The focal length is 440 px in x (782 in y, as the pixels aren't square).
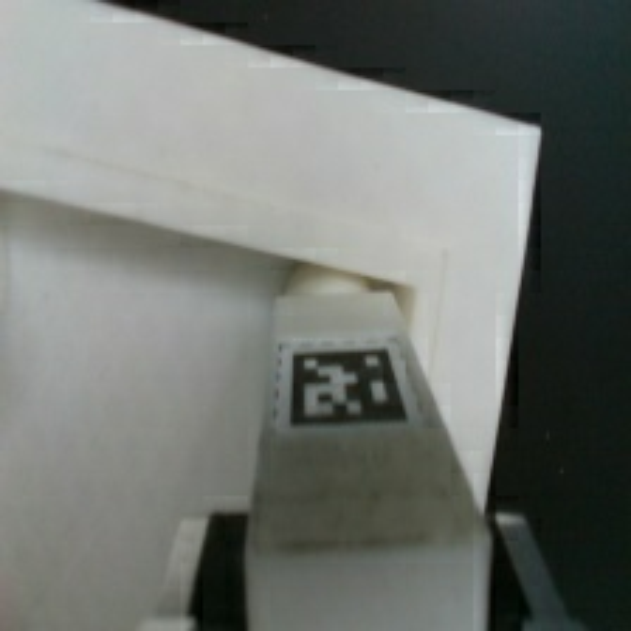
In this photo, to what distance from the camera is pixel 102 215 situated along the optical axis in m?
0.139

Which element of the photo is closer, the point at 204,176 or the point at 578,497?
the point at 204,176

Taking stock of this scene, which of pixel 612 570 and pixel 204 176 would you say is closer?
pixel 204 176

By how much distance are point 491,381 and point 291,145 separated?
0.224ft

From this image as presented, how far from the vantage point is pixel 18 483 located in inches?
5.95

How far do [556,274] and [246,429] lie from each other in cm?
11.1

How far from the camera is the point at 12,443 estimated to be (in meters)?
0.149

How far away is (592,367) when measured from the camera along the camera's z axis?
159mm

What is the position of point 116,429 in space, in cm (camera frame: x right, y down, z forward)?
(-6.9, 2.3, 15.1)

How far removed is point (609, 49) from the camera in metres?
0.143

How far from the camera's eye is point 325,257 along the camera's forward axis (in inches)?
4.72

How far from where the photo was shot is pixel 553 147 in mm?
146

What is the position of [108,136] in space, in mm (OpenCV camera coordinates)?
(-52, -24, 111)

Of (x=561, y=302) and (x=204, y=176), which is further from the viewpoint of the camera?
(x=561, y=302)

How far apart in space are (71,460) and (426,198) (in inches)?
4.96

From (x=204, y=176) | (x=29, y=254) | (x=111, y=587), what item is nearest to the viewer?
(x=204, y=176)

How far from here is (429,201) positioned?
0.119m

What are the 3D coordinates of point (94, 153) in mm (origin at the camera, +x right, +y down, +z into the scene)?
(-56, -22, 111)

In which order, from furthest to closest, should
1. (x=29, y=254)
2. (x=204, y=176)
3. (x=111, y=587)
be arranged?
(x=111, y=587) > (x=29, y=254) > (x=204, y=176)

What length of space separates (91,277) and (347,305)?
8.4 centimetres

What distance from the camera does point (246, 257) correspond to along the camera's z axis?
14.5 centimetres

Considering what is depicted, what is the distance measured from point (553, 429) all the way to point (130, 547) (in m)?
0.154

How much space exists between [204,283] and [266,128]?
0.046 metres
